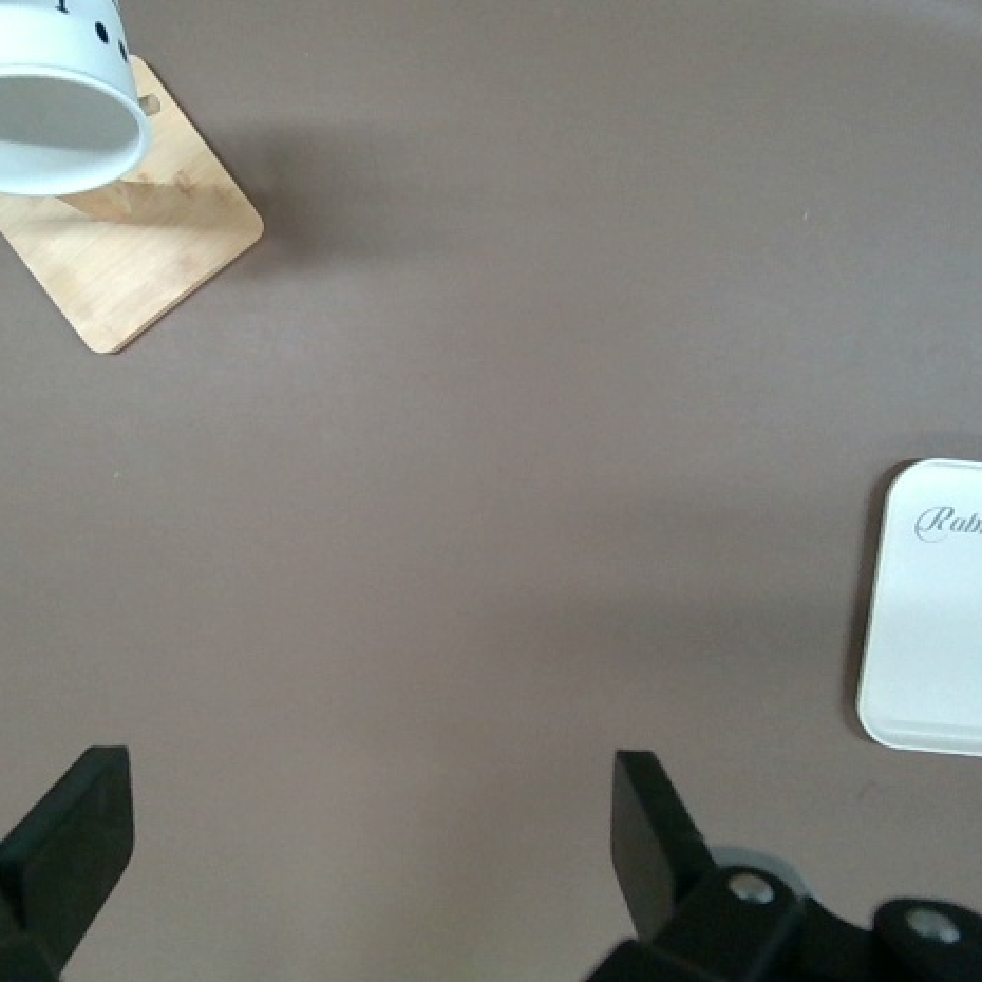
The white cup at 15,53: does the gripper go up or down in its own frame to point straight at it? Shift up.
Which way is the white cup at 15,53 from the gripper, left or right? I'm going with left.
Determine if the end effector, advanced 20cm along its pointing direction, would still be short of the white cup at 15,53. No
